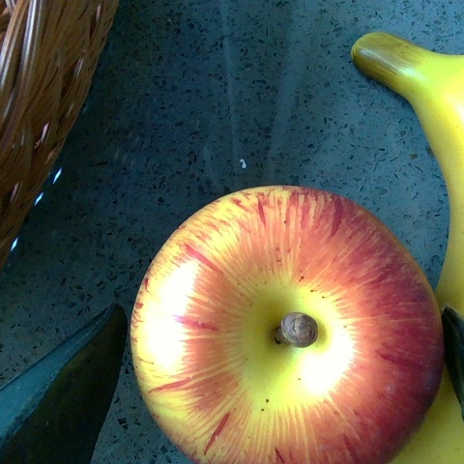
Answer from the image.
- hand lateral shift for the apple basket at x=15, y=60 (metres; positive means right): -0.05
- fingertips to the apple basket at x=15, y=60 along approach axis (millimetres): 6
